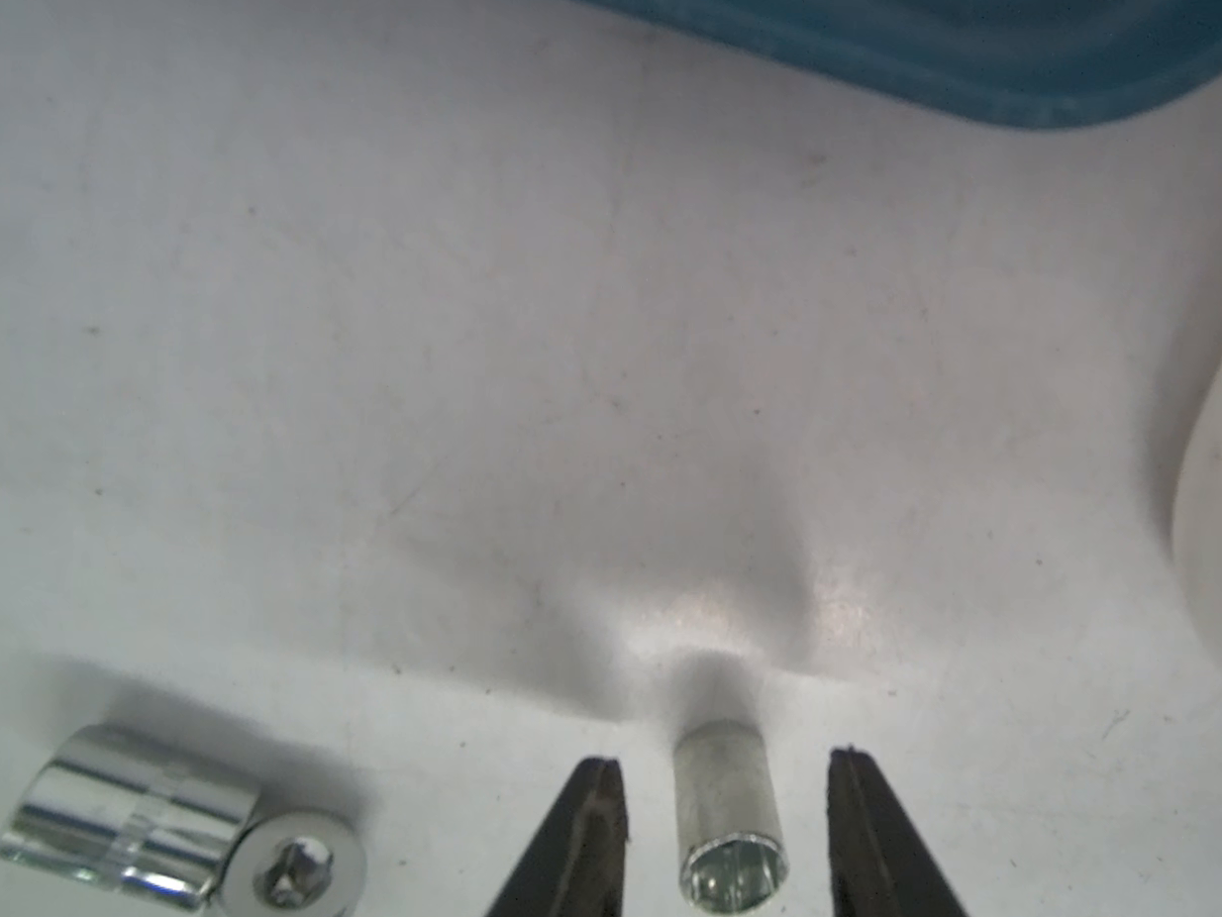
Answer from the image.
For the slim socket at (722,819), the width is 1.5cm.
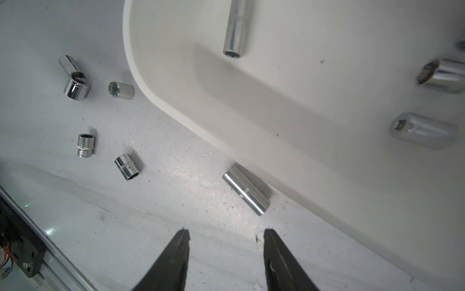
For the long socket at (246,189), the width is 1.6cm.
